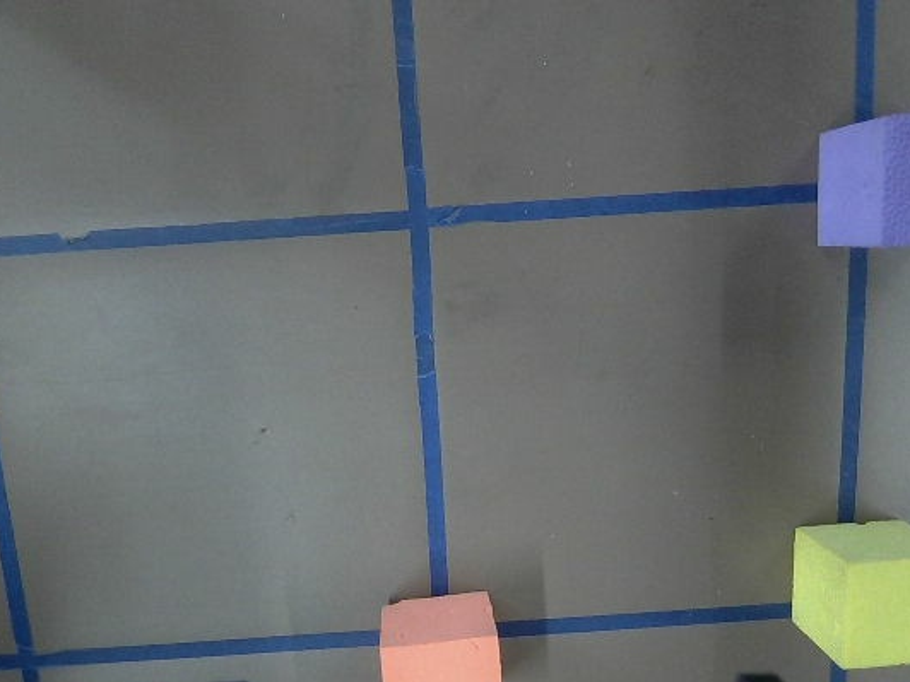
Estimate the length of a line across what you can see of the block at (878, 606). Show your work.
Physical span ≈ 8.0 cm
Endpoints: (878, 522), (878, 665)
Span in pixels = 665 − 522 = 143 px
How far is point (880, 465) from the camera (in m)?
0.45
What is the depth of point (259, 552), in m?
0.46
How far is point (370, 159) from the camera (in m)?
0.42
